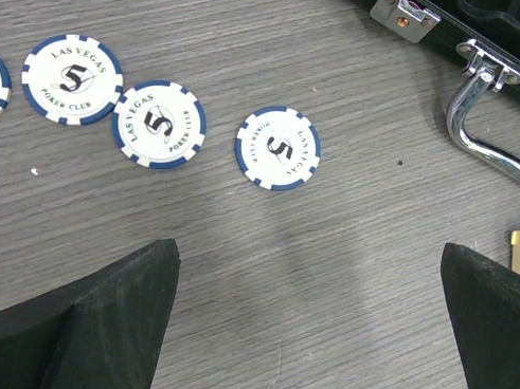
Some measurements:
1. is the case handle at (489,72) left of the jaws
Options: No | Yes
No
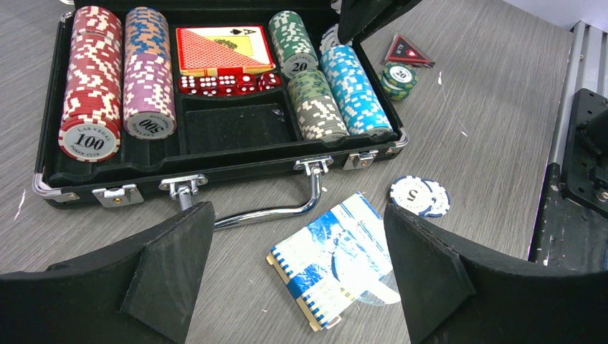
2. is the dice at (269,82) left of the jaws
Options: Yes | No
Yes
